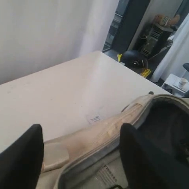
How far is it from the fingertips to the small white paper tag at 93,118?
44.1 centimeters in a straight line.
